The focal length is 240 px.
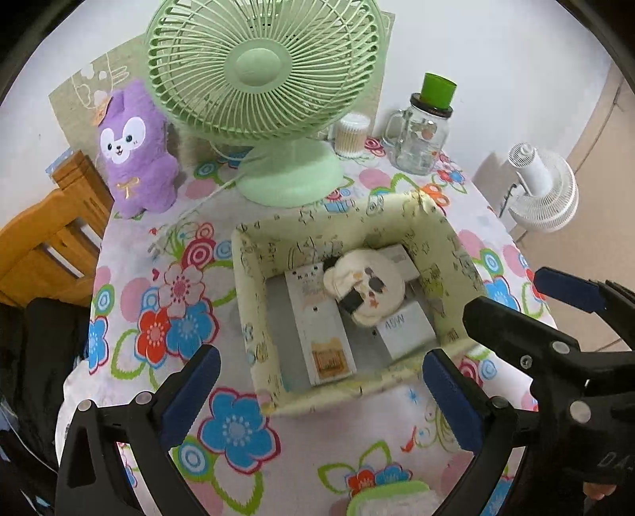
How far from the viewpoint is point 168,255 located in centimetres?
29.0

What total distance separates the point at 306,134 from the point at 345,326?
211 mm

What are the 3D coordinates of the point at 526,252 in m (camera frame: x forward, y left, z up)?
(1.002, -1.168, 0.138)

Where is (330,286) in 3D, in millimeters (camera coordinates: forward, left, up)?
(227, -9, -9)

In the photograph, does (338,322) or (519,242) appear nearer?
(338,322)

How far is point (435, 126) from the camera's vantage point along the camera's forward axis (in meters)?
0.299

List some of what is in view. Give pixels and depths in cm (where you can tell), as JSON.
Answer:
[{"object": "pale yellow fabric box", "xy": [254, 301], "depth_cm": 17.5}, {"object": "long white power bank", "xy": [317, 329], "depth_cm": 22.5}, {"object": "purple plush", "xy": [132, 155], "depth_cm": 23.6}, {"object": "cotton swab jar", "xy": [351, 132], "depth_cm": 35.4}, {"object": "white fan", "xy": [544, 190]}, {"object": "green cup", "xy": [438, 91], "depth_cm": 25.0}]

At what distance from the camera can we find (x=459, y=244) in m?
0.197

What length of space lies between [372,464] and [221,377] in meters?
0.181

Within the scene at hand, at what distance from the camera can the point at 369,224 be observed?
23.4 cm

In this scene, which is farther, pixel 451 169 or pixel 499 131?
pixel 499 131

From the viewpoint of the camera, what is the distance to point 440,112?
0.894 feet

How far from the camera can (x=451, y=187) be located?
1.270 feet

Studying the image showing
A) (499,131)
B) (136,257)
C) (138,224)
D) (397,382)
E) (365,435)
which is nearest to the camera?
(397,382)

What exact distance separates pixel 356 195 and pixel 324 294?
0.618ft

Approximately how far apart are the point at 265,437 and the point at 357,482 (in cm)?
10.5

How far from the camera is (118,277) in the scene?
0.269 metres

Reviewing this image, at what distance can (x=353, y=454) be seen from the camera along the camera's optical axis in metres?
0.194
